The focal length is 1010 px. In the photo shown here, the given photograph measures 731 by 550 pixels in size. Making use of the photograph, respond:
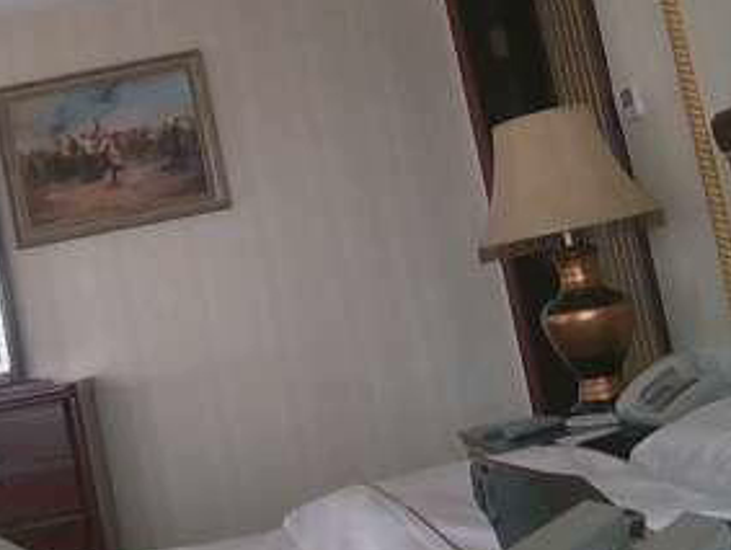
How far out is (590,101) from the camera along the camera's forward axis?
2.697 m

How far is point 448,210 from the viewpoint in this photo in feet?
12.165

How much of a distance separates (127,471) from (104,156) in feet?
3.658

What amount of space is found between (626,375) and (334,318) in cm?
126.8

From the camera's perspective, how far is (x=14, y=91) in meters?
3.465

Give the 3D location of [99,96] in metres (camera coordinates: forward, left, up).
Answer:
(3.518, 0.951, 0.641)

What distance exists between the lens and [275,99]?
3630mm

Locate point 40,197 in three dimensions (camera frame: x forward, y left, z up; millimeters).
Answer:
(3463, 1152, 276)

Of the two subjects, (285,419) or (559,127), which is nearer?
(559,127)

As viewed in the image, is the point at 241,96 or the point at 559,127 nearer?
the point at 559,127

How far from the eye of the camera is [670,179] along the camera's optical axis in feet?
7.973

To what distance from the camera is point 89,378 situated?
11.343 feet

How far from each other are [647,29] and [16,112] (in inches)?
84.69

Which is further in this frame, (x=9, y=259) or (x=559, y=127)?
(x=9, y=259)

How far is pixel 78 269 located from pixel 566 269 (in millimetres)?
1779

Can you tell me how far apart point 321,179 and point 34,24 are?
1.179 m

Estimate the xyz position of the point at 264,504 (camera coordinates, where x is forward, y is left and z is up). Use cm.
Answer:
(353.6, 35.7, -79.7)

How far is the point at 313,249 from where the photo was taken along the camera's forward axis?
11.883ft

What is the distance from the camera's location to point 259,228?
359.4 centimetres

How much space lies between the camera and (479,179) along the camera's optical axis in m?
3.730

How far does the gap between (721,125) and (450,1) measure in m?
1.735
